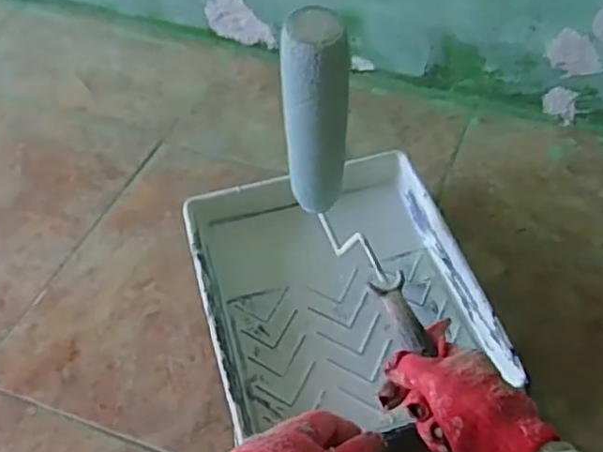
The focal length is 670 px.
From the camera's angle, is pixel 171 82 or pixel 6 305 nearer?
pixel 6 305

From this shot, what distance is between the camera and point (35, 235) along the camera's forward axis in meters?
0.879

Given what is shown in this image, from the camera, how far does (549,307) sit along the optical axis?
0.769 metres

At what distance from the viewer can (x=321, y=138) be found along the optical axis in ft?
1.924

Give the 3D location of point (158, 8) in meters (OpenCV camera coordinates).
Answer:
(-0.235, -0.359, 1.130)

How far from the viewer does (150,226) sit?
0.884 m

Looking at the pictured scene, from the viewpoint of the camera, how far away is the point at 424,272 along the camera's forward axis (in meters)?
0.770

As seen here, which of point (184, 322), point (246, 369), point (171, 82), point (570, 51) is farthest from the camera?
point (171, 82)

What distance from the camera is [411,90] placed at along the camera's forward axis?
3.366 feet

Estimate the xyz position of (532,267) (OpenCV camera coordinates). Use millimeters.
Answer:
(281, 51, 795)

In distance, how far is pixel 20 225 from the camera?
2.922 feet

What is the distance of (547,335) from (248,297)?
0.345m

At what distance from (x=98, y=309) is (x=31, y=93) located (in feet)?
1.451

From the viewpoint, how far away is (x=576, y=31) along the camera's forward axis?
866 mm

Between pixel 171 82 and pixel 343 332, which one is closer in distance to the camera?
pixel 343 332

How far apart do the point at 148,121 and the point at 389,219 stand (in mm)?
410

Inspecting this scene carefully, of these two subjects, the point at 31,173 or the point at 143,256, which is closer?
the point at 143,256

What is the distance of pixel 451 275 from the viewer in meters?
0.742

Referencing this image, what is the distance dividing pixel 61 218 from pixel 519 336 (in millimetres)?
597

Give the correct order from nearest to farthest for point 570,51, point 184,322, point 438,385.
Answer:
point 438,385 < point 184,322 < point 570,51

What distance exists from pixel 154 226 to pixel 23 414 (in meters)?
0.277

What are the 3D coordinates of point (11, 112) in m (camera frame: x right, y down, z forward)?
(-0.434, -0.171, 1.038)

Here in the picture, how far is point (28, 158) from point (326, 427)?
0.700m
